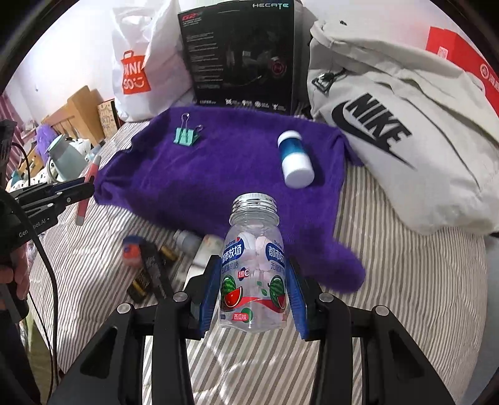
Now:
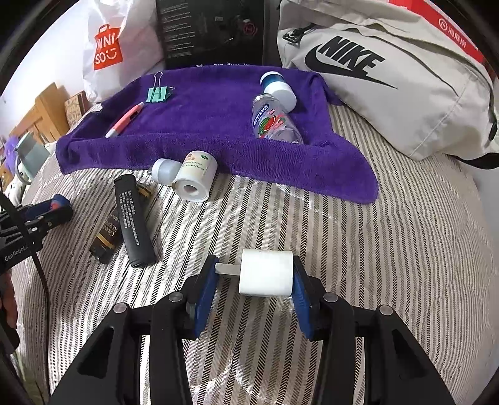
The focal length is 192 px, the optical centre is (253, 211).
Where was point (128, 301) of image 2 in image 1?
hidden
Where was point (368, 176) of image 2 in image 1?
[355, 272]
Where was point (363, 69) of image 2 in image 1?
[387, 141]
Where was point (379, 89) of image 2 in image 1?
[399, 167]
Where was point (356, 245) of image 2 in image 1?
hidden
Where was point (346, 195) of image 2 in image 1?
[331, 284]
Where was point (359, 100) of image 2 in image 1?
[378, 171]
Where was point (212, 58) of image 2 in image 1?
[241, 94]
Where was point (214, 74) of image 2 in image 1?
[241, 119]
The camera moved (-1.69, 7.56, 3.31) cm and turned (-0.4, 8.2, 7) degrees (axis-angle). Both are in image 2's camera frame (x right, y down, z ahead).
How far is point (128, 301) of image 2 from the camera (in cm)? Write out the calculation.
In image 1: hidden, so can't triangulate
Depth ≈ 10.6 cm
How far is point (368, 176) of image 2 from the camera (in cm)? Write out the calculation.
In image 1: (355, 272)
Lens distortion: too large to triangulate
Depth ≈ 14.0 cm
